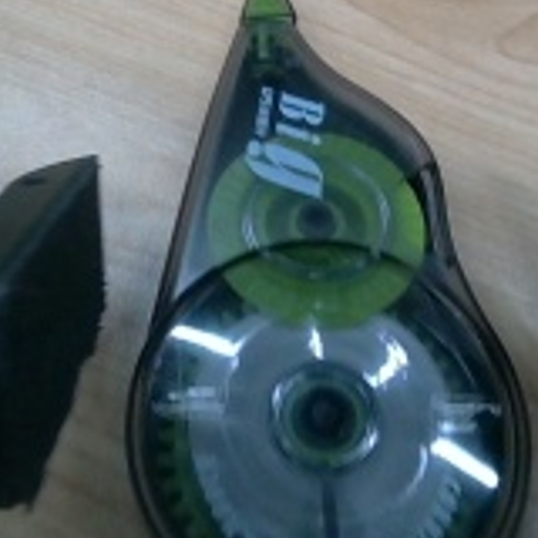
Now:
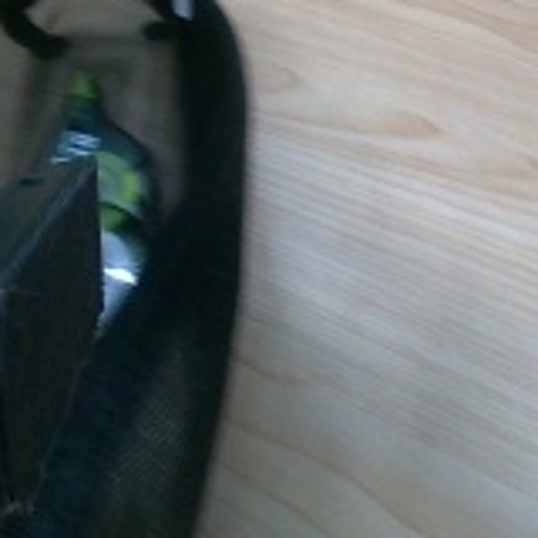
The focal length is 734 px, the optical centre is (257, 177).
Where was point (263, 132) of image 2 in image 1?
out of view
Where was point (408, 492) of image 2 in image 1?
out of view
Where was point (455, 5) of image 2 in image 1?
out of view
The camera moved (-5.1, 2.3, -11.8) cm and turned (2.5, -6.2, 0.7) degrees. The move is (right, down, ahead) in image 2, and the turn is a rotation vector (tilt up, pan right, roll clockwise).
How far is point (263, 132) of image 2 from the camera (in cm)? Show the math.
Match in image 1: out of view, so can't triangulate
Estimated depth: about 24.2 cm
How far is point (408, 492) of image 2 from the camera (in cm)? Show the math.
Match in image 1: out of view, so can't triangulate
Estimated depth: about 17.8 cm
